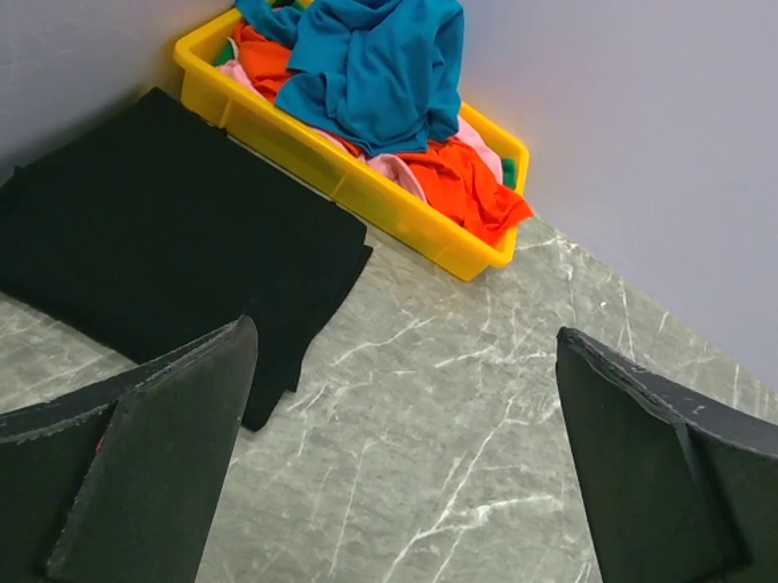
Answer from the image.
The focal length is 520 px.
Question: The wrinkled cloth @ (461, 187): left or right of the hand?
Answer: right

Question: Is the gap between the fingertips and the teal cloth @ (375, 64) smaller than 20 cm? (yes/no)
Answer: no

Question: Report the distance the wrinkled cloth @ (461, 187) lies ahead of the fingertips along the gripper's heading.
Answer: 35.1 cm

